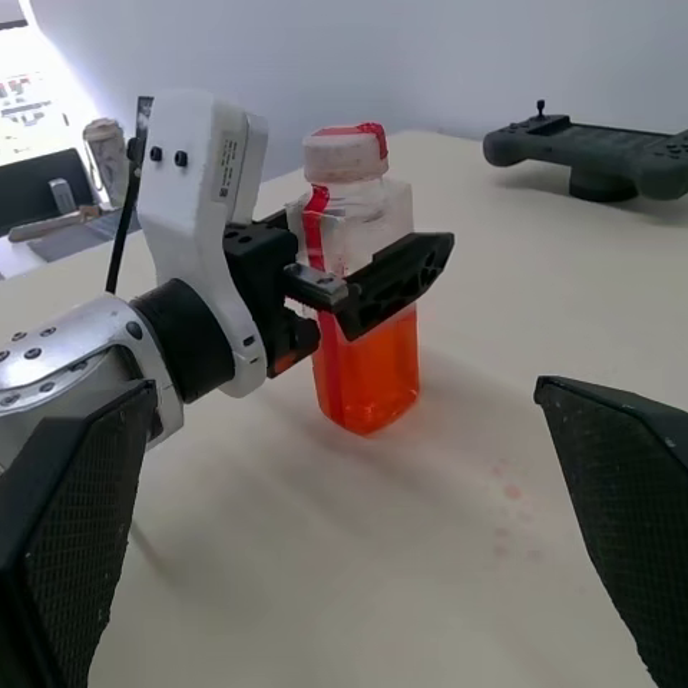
What length does the cap @ (341, 154) have? Tell me briefly.
=> I make the cap @ (341, 154) about 4 centimeters.
Tell me how wide the cap @ (341, 154) is. Tell me briefly.
=> Looks like 3 centimeters.
Could you estimate how far the bottle @ (357, 211) is from the camera? Tell me briefly.
=> Estimated at 27 centimeters.
How far from the camera would you say the cap @ (341, 154) is? Tell me briefly.
=> 26 centimeters from the camera.
